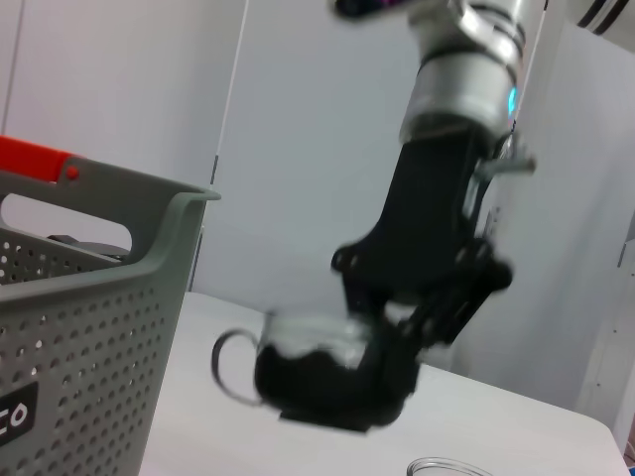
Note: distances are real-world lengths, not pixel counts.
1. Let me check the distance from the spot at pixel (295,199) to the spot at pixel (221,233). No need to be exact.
12 cm.
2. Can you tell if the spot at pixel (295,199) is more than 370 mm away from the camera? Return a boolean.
True
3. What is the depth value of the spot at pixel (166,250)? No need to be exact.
30 cm.
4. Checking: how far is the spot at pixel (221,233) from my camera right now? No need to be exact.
88 cm.
